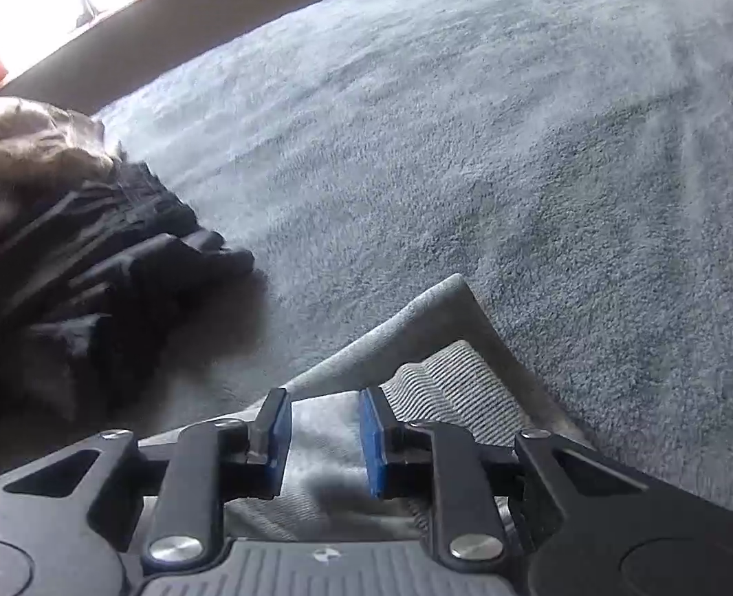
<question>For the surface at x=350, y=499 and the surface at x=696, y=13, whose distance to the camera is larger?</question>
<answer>the surface at x=696, y=13</answer>
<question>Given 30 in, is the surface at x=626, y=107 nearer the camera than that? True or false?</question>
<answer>true</answer>
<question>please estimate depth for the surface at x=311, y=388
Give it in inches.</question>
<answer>7.0 in</answer>
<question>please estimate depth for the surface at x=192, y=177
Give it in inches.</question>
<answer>16.6 in</answer>
